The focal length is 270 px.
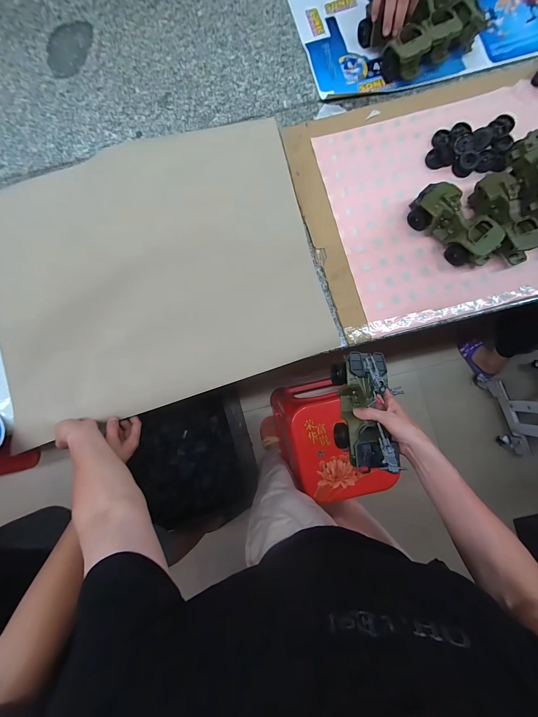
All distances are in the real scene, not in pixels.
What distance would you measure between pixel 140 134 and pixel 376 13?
1.891 ft

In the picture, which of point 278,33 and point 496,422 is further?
point 496,422

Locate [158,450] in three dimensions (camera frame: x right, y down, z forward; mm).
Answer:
(-409, 339, 1009)

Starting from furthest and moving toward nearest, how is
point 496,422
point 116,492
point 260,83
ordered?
point 496,422
point 260,83
point 116,492

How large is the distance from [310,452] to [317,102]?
0.900m

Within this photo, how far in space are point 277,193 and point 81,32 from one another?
68.3 centimetres

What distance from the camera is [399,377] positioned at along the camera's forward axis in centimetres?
130.0

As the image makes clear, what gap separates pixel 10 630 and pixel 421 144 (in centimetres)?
108.0

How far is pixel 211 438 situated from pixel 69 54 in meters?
1.148

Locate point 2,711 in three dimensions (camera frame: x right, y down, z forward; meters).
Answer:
(-0.253, 0.334, 0.258)

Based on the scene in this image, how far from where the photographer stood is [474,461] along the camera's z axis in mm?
1206

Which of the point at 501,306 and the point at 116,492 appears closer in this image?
the point at 116,492

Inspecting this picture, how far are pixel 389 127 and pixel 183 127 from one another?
480mm

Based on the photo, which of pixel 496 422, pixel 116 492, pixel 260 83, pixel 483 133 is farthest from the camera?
pixel 496 422

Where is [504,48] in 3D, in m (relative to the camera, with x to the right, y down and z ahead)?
(0.555, -0.732, 0.642)

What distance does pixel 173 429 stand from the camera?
1.044m

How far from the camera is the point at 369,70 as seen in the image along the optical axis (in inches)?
25.83

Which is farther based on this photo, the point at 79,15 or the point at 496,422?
the point at 496,422

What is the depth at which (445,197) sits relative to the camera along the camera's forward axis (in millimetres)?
532

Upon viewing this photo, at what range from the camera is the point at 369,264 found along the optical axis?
608 millimetres

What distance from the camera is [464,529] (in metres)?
0.365

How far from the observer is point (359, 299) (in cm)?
59.8

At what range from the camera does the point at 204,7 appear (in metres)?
0.681
